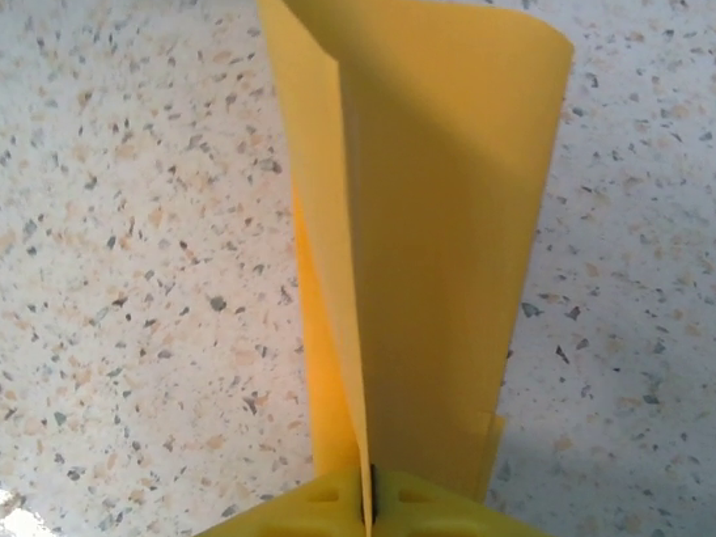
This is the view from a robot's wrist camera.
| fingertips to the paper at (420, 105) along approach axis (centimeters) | 6.9 |
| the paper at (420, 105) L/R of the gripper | right |
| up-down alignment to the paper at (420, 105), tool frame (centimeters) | 6.1 up |
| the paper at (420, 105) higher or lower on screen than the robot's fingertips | higher |
